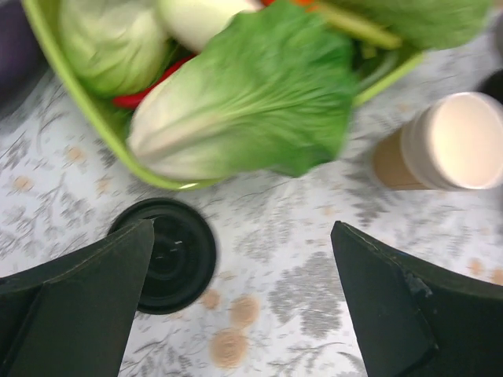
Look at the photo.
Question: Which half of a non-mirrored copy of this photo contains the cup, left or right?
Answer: right

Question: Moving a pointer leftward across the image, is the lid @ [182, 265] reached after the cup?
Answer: yes

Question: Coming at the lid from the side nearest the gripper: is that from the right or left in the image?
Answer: right

